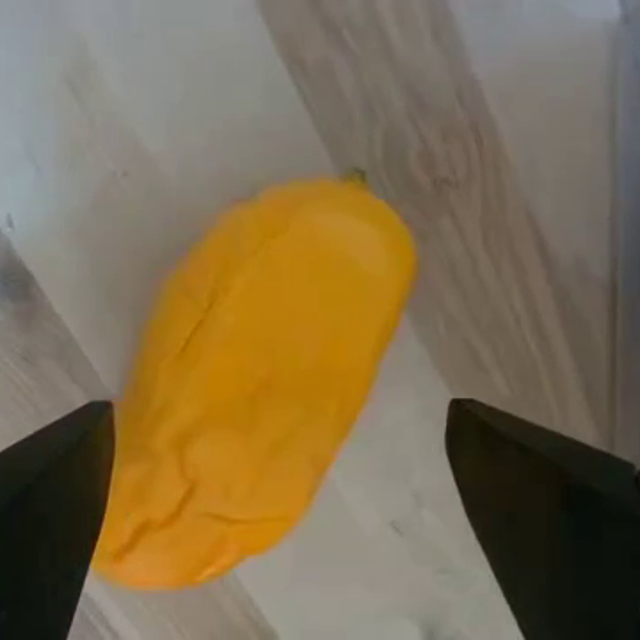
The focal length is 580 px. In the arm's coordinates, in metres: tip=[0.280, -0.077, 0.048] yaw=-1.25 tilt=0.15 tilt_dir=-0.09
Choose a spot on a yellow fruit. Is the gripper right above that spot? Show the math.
Yellow fruit: at (281, 301)
Where the gripper would land: (275, 387)
Error right in the image ≈ 0.001 m
Error up in the image ≈ 0.020 m
Image right, in the arm's axes = (cos(yaw), sin(yaw)) = (cos(-1.25), sin(-1.25)) = (0.315, -0.949)
Image up, in the arm's axes = (-sin(yaw), cos(yaw)) = (0.949, 0.315)
Move = error right · image right + error up · image up = 0.001 · (0.315, -0.949) + 0.020 · (0.949, 0.315) = (0.019, 0.005) m
Goal = tip + move = (0.280, -0.077) + (0.019, 0.005) = (0.299, -0.072) m
Length of the move = √(0.019² + 0.005²) = 0.01965 m
Lined up (within 0.02 m)? 0.01965 < 0.02, so yes
